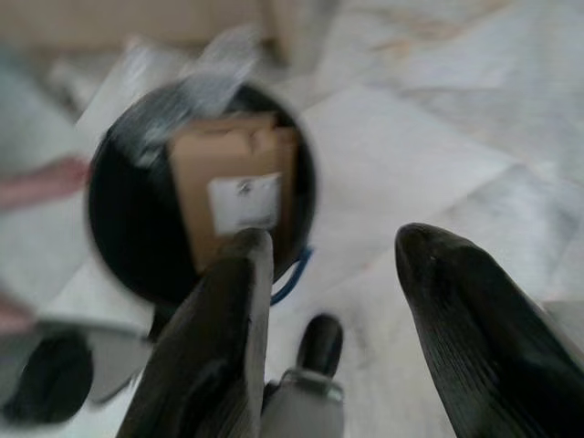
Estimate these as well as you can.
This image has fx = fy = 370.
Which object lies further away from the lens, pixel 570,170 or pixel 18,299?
pixel 18,299
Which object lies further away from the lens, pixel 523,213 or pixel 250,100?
pixel 523,213
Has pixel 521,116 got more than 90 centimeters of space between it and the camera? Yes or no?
no
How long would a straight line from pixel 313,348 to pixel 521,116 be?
56.1 centimeters
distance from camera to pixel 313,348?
61.4 centimeters
